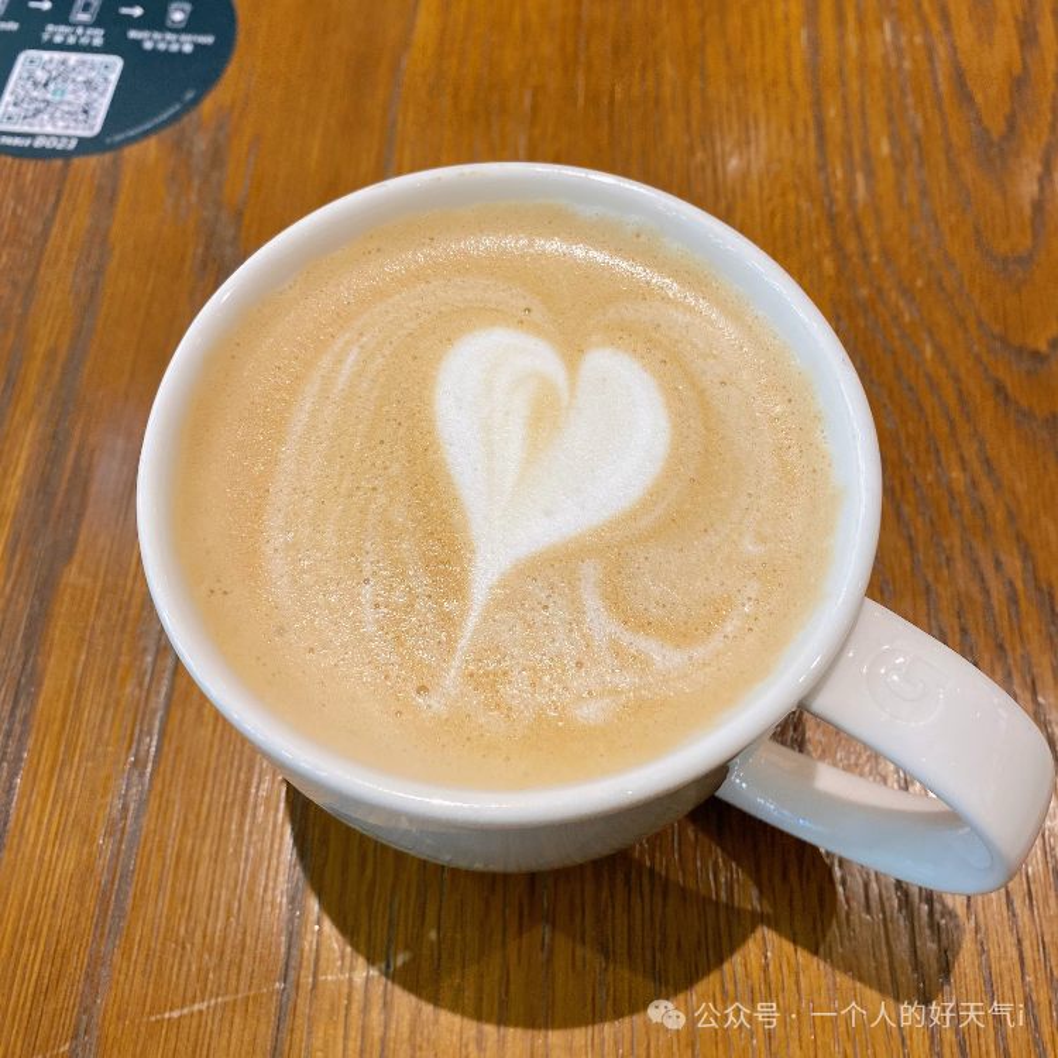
- How far should the jaws open to grab the cup rim?
- 9.7 cm
